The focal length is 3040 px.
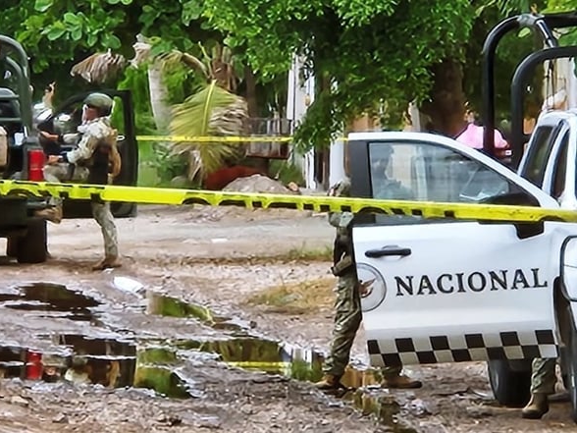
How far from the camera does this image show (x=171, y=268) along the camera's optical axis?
1300 inches

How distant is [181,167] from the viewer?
202 feet

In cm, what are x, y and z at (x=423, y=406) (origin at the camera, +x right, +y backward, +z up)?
(77, -1744, -109)

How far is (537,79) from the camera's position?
1564 inches

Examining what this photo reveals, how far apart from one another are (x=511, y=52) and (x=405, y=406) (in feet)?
58.1

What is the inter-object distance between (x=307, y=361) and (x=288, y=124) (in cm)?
4220

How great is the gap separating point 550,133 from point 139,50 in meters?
37.1

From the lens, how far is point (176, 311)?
26090 mm

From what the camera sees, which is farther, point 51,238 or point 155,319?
point 51,238

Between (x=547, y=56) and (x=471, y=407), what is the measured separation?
247 centimetres

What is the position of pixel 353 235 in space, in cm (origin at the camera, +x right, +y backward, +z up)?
(35, -1624, -10)

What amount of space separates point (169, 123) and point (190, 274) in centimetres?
3187

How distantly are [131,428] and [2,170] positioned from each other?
15.5 m

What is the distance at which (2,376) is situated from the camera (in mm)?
18446

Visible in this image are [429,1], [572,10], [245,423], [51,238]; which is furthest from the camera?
[51,238]

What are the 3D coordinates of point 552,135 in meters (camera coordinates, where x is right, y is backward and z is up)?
(1.53, -17.55, 0.46)

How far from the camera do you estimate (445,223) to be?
52.1ft

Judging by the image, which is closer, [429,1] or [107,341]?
[107,341]

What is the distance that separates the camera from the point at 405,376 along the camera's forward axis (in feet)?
63.9

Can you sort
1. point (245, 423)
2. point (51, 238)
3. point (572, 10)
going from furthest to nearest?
point (51, 238) → point (572, 10) → point (245, 423)

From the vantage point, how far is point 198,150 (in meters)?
58.1

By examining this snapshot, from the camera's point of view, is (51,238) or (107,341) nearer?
(107,341)

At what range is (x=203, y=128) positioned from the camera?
5874 centimetres
